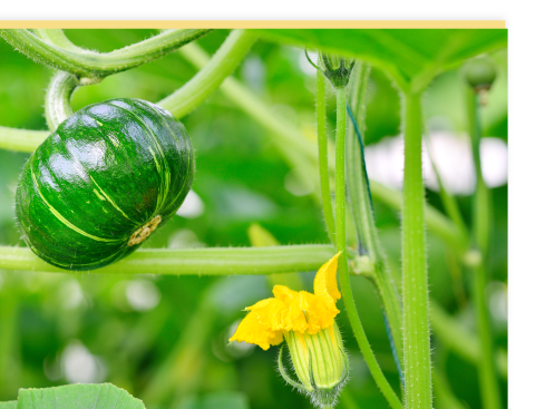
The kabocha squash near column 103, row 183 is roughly thirteen centimetres across.
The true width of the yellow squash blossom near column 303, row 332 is seven centimetres.
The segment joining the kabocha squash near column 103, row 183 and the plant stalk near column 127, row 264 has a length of eight centimetres.
